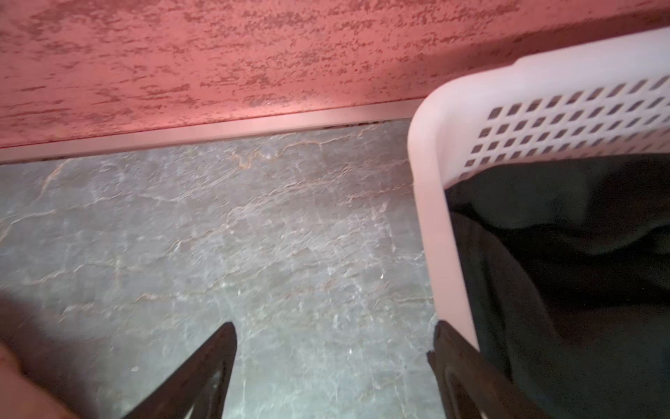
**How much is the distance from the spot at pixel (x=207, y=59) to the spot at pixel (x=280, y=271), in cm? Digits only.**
19

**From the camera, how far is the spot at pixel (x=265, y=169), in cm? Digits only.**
25

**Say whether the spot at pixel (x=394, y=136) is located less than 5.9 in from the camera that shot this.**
No.

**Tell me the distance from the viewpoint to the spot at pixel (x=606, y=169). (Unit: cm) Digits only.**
14

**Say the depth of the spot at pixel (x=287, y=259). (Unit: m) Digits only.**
0.22

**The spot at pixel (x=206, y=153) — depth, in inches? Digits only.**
10

